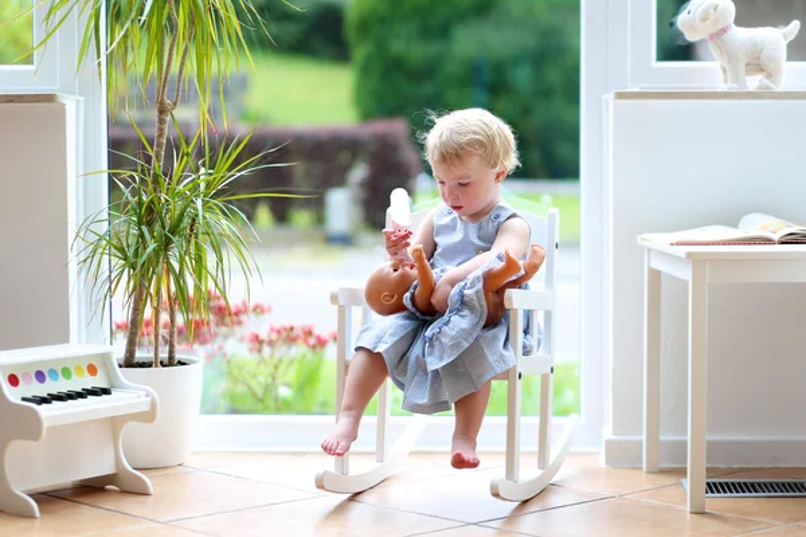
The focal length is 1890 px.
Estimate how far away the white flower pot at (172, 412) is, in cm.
491.8
